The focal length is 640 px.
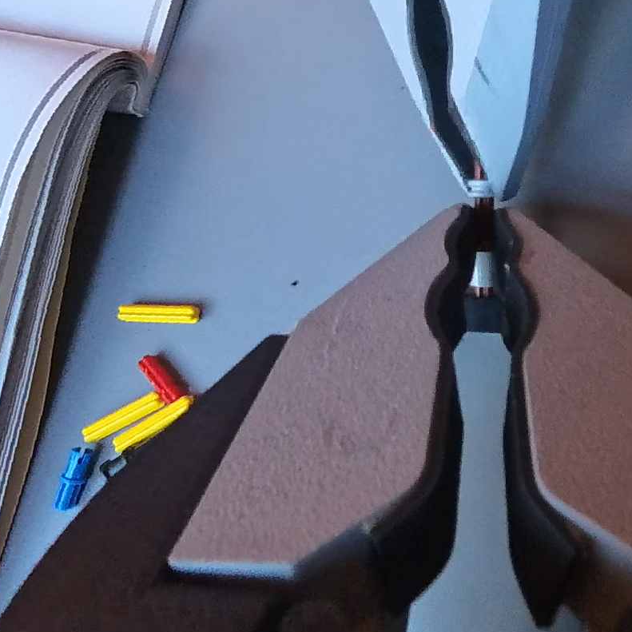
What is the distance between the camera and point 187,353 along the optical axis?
18.8cm

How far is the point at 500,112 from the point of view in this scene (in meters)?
0.123

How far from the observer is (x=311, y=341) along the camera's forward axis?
0.098 metres

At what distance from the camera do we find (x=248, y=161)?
19.0cm

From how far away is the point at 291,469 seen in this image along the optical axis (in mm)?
79

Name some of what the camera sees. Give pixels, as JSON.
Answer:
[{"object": "thin red-brown axle", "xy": [482, 228]}]

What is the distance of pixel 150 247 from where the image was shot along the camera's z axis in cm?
19.9

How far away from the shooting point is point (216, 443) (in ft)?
0.279
